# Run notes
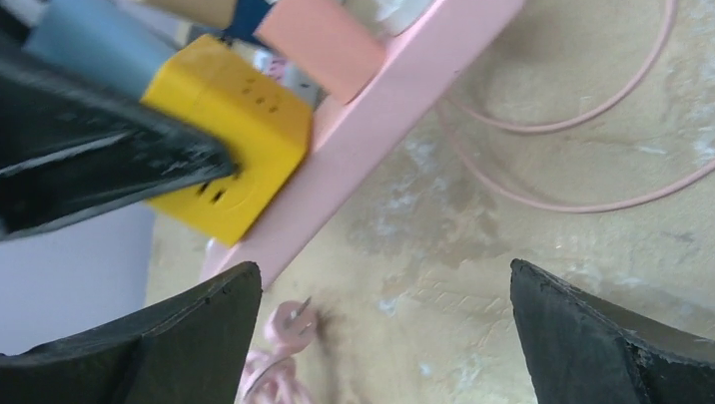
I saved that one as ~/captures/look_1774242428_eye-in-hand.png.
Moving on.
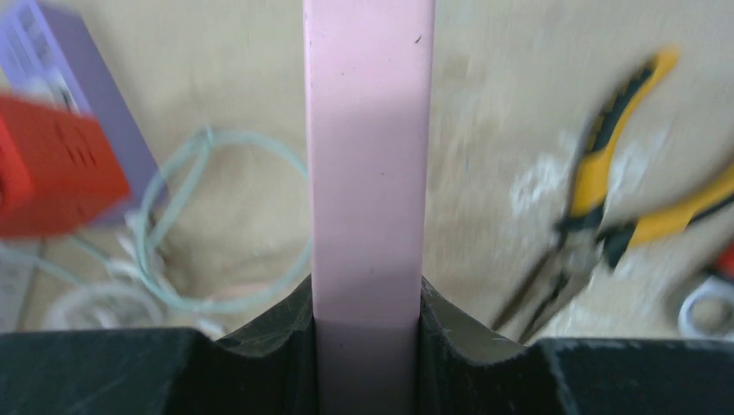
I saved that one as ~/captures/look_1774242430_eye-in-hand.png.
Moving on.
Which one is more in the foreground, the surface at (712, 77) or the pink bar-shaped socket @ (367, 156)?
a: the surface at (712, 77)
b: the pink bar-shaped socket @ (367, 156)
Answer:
b
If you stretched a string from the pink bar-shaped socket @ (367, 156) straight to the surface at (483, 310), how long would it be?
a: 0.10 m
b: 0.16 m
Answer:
b
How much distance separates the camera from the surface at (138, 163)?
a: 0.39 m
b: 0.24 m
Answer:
b
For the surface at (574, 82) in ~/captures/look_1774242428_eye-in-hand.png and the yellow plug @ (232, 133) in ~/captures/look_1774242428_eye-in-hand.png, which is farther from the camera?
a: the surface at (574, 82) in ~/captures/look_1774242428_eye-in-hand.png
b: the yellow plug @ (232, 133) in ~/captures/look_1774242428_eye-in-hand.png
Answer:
a
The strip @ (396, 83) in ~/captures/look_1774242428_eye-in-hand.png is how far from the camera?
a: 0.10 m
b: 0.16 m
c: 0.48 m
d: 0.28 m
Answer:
b
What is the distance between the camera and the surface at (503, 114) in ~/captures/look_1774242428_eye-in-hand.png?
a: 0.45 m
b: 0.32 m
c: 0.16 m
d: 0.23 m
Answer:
d
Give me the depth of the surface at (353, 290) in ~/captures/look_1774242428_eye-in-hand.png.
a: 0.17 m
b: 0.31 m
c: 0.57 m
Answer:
b
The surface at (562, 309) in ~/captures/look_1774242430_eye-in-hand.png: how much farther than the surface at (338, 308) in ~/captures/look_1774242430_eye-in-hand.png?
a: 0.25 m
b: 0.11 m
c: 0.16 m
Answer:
b
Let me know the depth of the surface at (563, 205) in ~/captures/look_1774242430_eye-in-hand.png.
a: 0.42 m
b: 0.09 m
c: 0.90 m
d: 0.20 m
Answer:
d
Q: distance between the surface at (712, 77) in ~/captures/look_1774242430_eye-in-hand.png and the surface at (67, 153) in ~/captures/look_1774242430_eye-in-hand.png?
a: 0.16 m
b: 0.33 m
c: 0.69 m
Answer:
b
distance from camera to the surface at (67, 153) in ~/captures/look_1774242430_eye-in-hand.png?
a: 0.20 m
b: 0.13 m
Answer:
a
